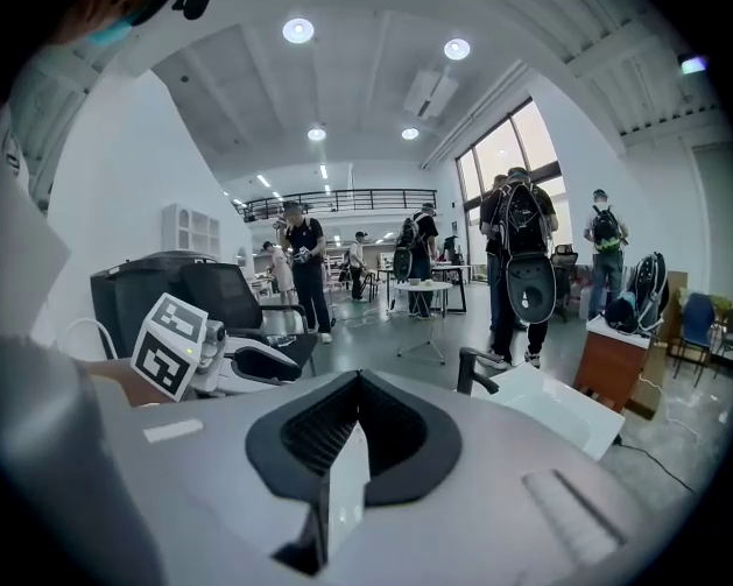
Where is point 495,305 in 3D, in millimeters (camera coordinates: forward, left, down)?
(1711, -1426, 150)

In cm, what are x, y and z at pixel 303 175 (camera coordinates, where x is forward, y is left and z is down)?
(584.1, 243.0, -458.3)

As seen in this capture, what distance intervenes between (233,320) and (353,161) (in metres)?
6.80

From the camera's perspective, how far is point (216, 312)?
0.77 metres

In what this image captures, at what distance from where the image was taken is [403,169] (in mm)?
5816

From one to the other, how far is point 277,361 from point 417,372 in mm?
1372

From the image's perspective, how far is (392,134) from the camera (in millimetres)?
4491

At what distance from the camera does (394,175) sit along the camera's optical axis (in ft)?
19.17

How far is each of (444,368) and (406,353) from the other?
415 millimetres

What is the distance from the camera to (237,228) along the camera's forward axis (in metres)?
3.25

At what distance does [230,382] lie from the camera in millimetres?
146

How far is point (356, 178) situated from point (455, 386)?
6884 mm

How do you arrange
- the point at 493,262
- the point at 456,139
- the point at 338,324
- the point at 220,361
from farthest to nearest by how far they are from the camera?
the point at 456,139 > the point at 338,324 > the point at 493,262 > the point at 220,361

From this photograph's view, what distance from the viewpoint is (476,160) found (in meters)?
4.10

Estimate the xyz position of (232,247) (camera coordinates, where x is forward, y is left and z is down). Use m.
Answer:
(2.988, 2.719, -0.910)

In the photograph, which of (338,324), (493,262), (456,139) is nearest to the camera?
(493,262)

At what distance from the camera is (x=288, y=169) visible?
5452 millimetres

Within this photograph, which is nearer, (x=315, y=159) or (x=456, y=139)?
(x=456, y=139)

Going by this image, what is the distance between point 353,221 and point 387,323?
4401mm

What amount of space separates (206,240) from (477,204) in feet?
21.96

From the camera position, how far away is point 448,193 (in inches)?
215.34

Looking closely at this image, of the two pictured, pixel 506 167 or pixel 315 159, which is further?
pixel 315 159

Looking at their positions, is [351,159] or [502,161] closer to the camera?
[502,161]
